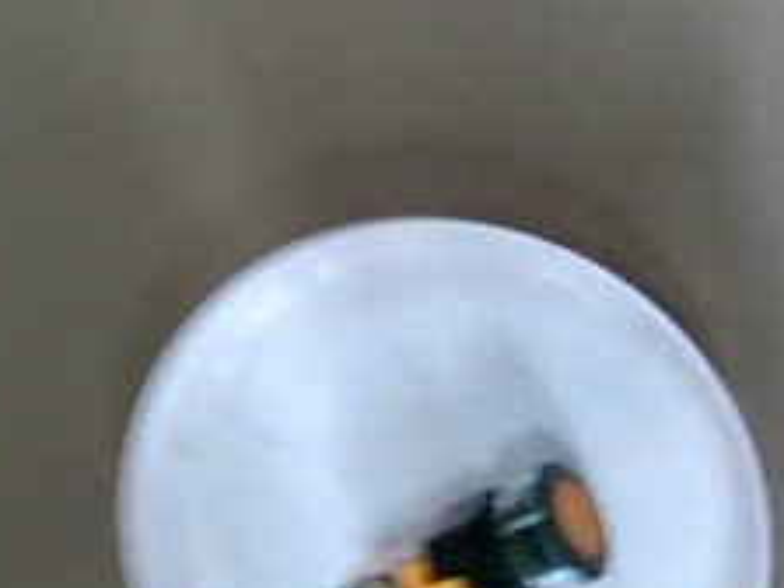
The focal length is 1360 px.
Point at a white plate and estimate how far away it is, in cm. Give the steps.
Pixel: (379, 369)
Endpoints: (120, 530), (768, 530)
Span in pixels = 768 - 120 = 648 px
Physical span ≈ 18.8 cm
Depth = focal length · physical span / span in pixels = 1360 · 18.8 / 648 = 39.5 cm
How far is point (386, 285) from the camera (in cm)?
38.7
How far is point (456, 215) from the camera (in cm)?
38.7
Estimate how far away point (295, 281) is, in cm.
38.5
